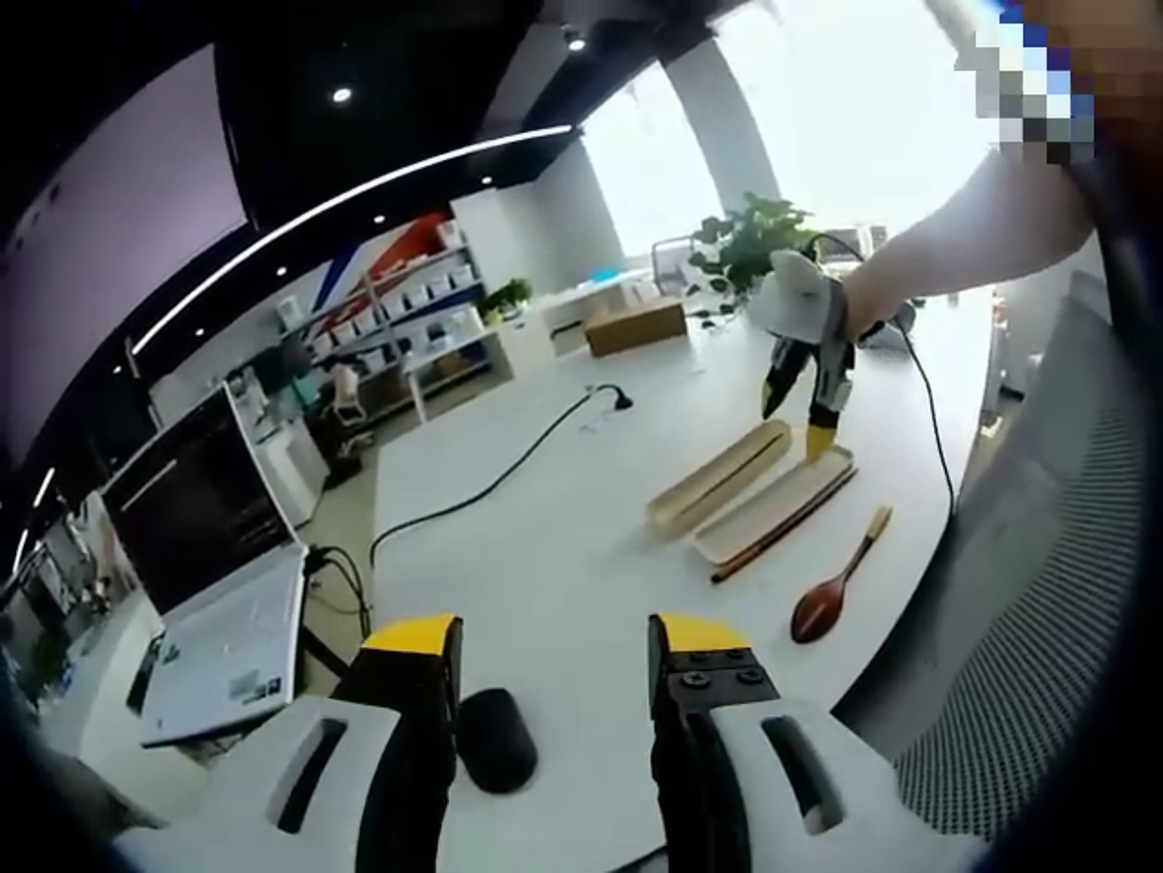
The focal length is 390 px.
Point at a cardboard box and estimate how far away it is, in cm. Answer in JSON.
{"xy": [635, 326], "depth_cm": 108.3}
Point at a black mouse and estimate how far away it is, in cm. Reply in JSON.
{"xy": [497, 737], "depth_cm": 23.2}
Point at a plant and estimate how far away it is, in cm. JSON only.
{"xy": [755, 237], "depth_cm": 90.2}
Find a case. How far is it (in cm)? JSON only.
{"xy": [771, 515], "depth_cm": 37.2}
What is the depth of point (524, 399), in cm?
102.7
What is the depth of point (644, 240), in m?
3.71
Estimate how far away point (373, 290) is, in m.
4.48
